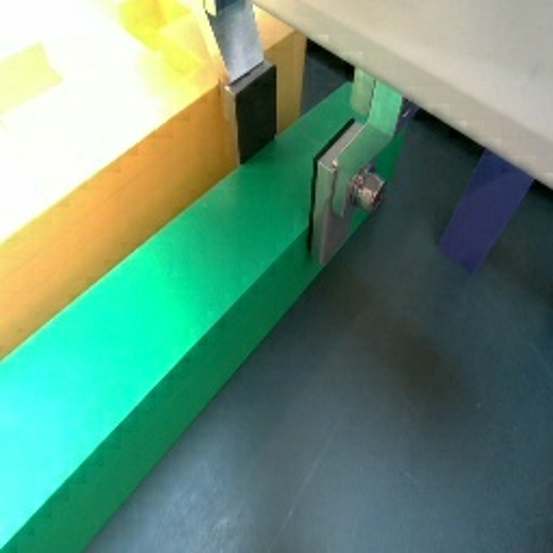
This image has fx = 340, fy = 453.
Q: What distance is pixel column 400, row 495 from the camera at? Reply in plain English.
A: Pixel column 400, row 495 has a depth from the camera of 0.121 metres.
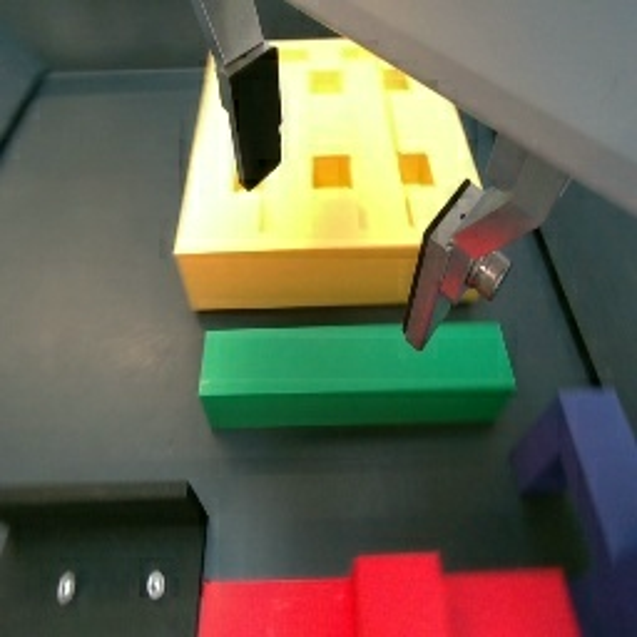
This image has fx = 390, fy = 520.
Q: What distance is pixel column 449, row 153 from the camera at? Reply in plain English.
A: Pixel column 449, row 153 has a depth from the camera of 0.319 metres.
